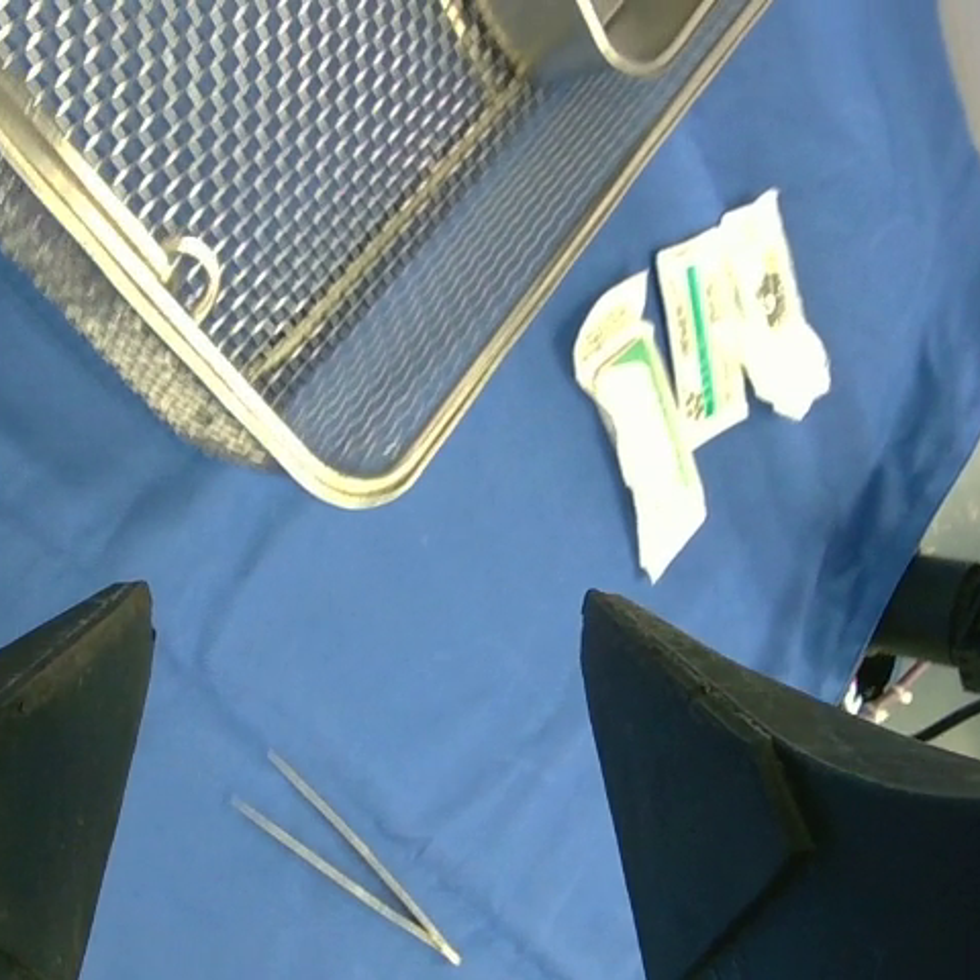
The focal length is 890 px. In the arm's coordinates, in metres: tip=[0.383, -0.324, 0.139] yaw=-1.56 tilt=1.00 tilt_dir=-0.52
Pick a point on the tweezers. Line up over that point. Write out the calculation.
Tweezers: pixel (417, 927)
Going straight down, the gripper lands at: (106, 540)
Error right in the picture ≈ 0.120 m
Error up in the picture ≈ -0.155 m
Picture right, in the arm's axes = (cos(yaw), sin(yaw)) = (cos(-1.56), sin(-1.56)) = (0.011, -1.000)
Picture up, in the arm's axes = (-sin(yaw), cos(yaw)) = (1.000, 0.011)
Move = error right × picture right + error up × picture up = 0.120 × (0.011, -1.000) + (-0.155) × (1.000, 0.011) = (-0.154, -0.122) m
Target = tip + move = (0.383, -0.324) + (-0.154, -0.122) = (0.229, -0.446) m
Distance to move = √((-0.154)² + (-0.122)²) = 0.196 m
Lined up before moving (within 0.02 m)? 0.196 ≥ 0.02, so no
